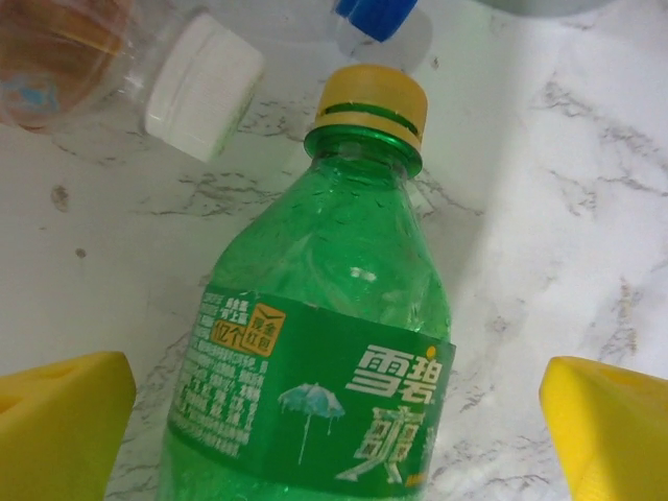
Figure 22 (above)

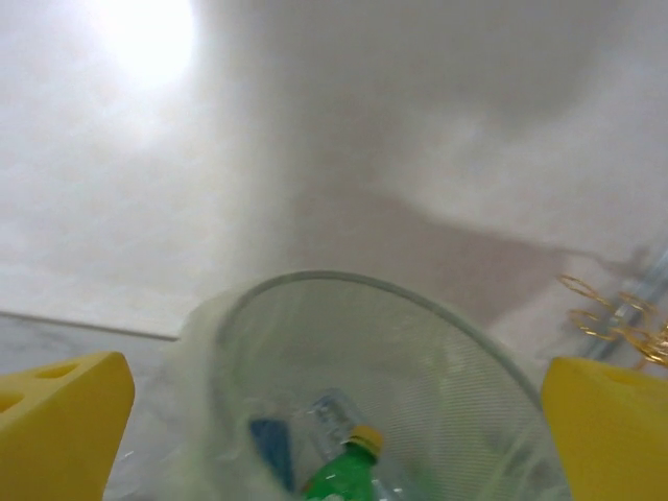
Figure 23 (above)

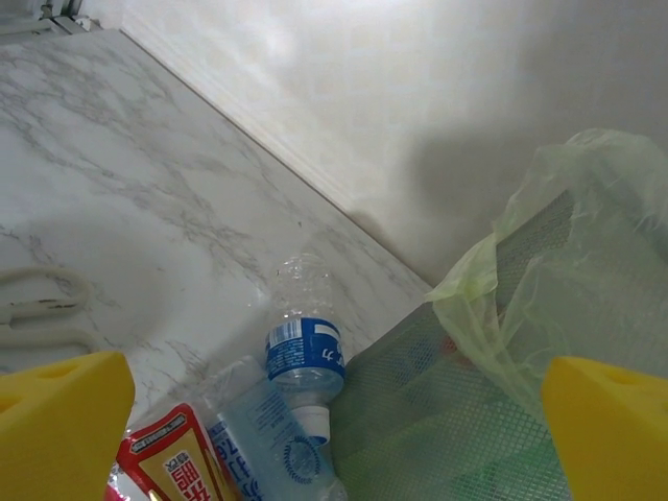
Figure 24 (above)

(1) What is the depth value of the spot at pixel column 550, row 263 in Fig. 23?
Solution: approx. 67.0 cm
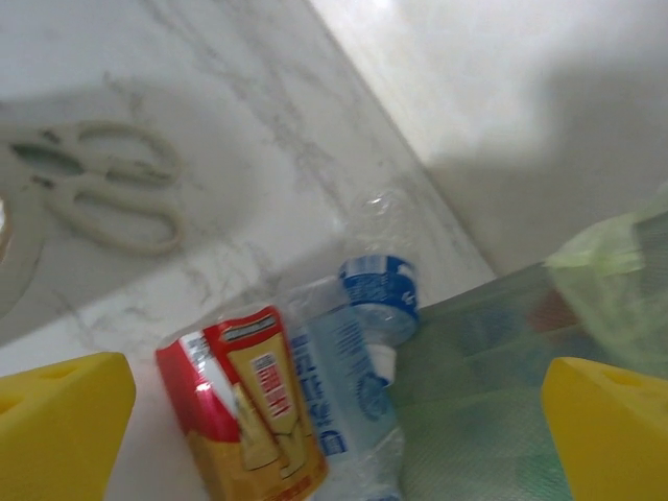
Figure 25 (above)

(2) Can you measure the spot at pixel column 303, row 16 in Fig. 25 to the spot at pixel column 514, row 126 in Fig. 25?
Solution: approx. 28.6 cm
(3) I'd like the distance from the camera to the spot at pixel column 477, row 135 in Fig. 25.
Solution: approx. 52.1 cm
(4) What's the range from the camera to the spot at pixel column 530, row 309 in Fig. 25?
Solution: approx. 25.9 cm
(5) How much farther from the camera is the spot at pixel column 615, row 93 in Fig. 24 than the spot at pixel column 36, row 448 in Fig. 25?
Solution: 38.4 cm
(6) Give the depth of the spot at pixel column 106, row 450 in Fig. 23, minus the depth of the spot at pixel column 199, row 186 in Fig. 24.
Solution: -35.0 cm
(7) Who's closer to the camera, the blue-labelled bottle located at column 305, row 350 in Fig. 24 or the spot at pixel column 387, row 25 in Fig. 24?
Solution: the blue-labelled bottle located at column 305, row 350 in Fig. 24
